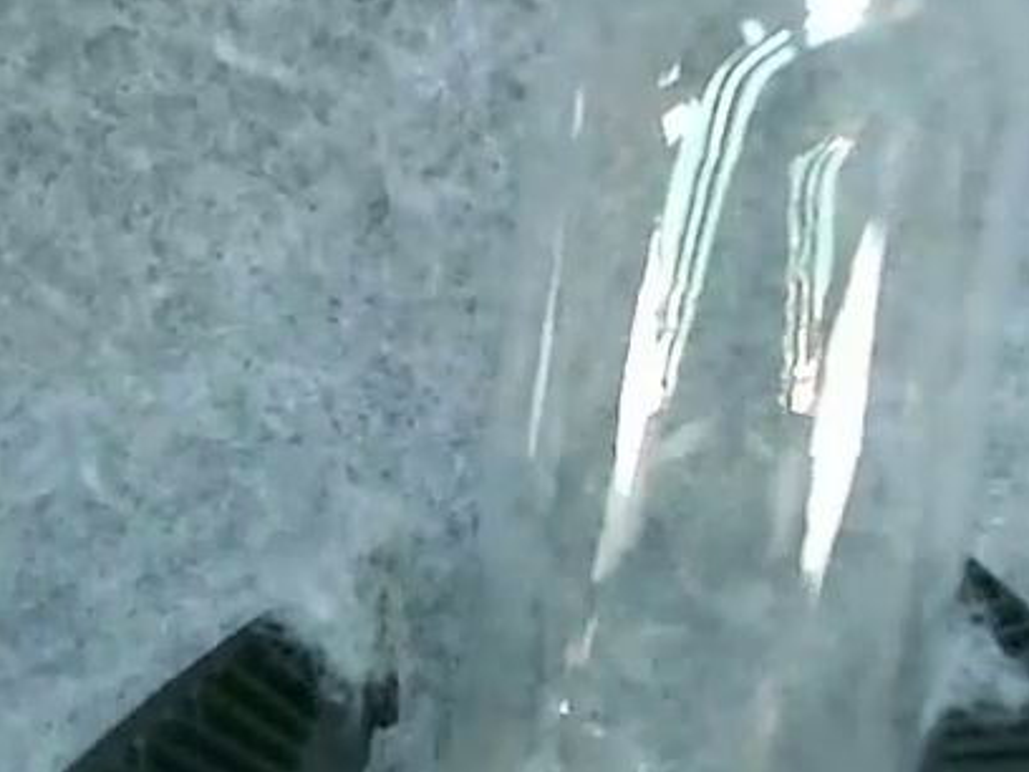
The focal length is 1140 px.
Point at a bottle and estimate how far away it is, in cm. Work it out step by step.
Position in the image: (788, 99)
Endpoints: (504, 388), (977, 463)
Apparent size = sqrt((977 - 504)**2 + (463 - 388)**2) = 479 px
Physical size ~ 5.0 cm
Distance from the camera = focal length * physical size / apparent size = 1140 * 5.0 / 479 = 11.9 cm
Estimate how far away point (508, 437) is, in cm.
12.0
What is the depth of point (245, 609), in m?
0.12
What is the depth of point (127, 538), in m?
0.12
